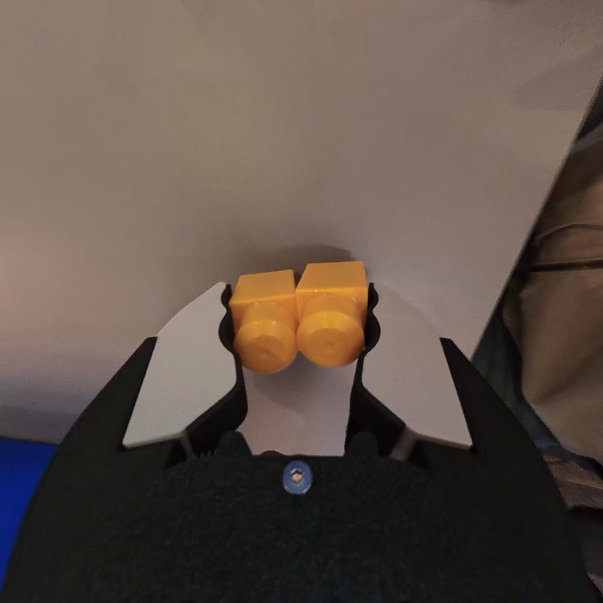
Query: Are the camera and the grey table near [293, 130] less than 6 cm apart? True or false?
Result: False
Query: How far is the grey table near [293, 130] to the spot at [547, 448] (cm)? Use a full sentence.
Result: A straight line from the grey table near [293, 130] to the spot at [547, 448] would be 49.0 cm long.
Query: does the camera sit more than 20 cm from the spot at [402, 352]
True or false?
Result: False
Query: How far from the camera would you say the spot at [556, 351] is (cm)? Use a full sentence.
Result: The camera sees the spot at [556, 351] at a depth of 25.4 cm.
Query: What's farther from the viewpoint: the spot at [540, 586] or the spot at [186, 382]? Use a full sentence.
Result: Ranking the spot at [540, 586] and the spot at [186, 382] by depth, the farther comes out as the spot at [186, 382].
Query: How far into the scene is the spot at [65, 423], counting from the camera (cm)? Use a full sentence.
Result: The image puts the spot at [65, 423] at a depth of 20.1 cm.
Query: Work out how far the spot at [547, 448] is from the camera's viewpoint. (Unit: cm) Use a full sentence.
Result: Seen from the camera, the spot at [547, 448] lies at a depth of 34.2 cm.
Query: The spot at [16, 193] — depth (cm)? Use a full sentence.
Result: The distance between the camera and the spot at [16, 193] comes out to 15.3 cm.
